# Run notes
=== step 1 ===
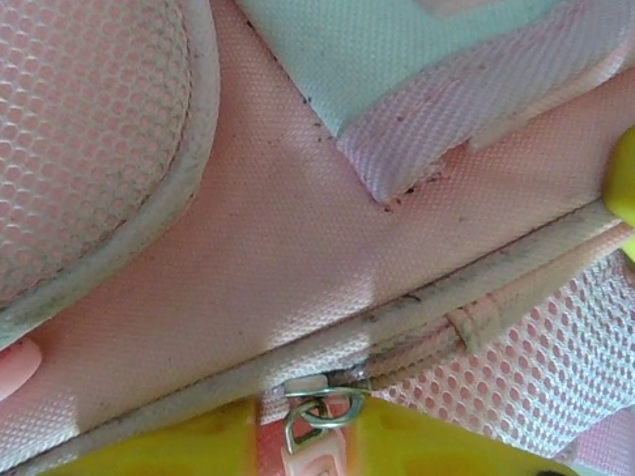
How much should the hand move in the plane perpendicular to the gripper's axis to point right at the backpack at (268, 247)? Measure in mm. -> Left: 6 mm and up: 35 mm.
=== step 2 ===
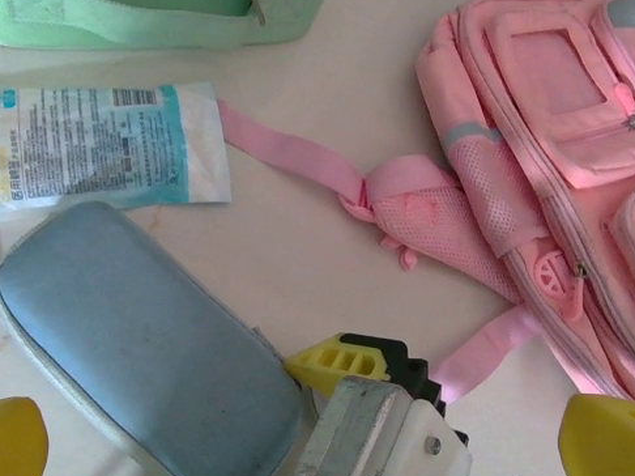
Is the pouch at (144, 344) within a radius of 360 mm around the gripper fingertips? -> Yes.
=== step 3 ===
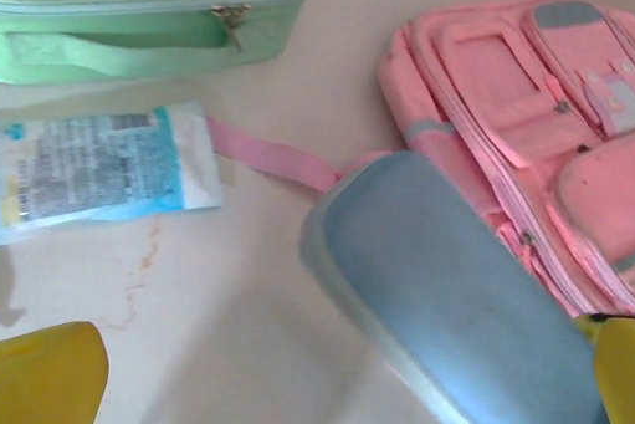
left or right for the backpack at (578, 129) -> Right.
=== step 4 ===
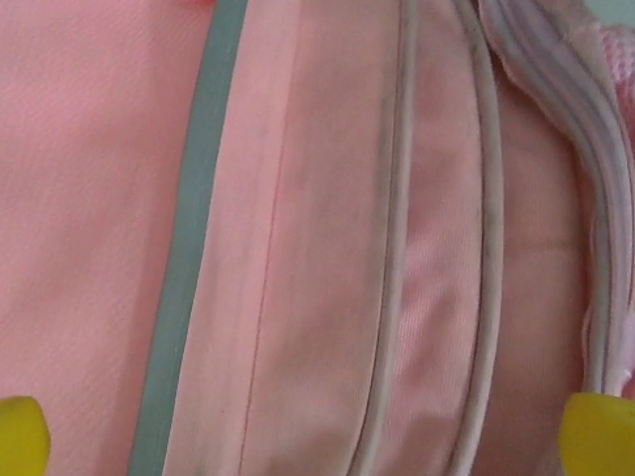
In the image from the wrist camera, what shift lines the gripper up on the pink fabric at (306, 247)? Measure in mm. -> Right: 1 mm and up: 9 mm.
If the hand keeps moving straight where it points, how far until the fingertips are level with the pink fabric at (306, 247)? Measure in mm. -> About 48 mm.
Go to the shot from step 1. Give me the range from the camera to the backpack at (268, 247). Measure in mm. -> About 79 mm.
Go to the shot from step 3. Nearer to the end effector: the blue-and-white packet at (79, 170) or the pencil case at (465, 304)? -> The pencil case.
